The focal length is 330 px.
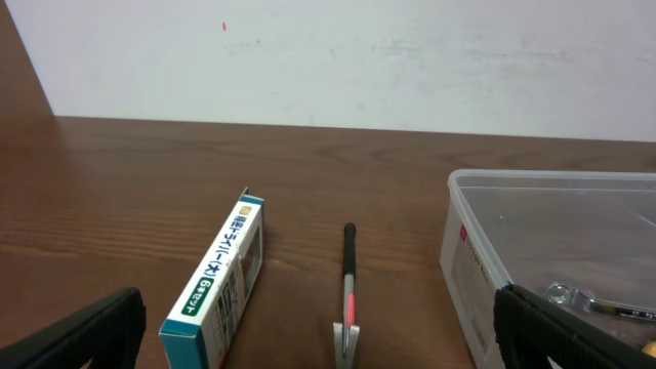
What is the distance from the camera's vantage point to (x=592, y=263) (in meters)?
0.339

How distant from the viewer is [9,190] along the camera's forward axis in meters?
0.427

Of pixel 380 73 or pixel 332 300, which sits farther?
pixel 380 73

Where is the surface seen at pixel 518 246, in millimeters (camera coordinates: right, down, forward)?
(194, 63, 342)

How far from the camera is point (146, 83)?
1.924 ft

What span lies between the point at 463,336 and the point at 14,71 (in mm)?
769

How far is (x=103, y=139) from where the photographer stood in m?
0.557

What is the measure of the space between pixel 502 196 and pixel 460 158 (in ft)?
0.769

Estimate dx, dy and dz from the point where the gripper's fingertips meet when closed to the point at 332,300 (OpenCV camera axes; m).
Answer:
(0.003, 0.069, 0.200)

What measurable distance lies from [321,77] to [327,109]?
57mm

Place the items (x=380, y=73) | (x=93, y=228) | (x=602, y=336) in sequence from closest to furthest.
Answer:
(x=602, y=336), (x=93, y=228), (x=380, y=73)

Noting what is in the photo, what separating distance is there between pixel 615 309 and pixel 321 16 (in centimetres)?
49.8

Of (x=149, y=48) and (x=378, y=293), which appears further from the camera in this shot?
(x=149, y=48)

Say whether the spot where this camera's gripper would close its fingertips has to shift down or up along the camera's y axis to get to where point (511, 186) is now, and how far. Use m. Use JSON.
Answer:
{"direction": "up", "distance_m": 0.033}

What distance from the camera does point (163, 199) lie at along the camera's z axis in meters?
0.419

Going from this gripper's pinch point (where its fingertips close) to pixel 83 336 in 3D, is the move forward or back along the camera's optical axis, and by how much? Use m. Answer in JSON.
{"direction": "back", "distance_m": 0.029}

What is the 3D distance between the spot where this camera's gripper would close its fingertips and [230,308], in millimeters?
168

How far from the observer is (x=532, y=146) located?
0.570 meters

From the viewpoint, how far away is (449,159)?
522mm

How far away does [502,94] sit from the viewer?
21.77 inches

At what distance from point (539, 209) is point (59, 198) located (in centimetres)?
54.9

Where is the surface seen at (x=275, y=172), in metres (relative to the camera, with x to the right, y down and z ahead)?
(-0.079, -0.018, 0.479)

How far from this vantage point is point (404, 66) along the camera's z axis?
53.7 centimetres

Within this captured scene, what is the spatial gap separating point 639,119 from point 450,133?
0.310 meters

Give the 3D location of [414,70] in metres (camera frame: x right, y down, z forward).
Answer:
(0.137, -0.187, 0.539)

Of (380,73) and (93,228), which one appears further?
(380,73)

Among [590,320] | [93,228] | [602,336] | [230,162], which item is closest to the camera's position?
[602,336]
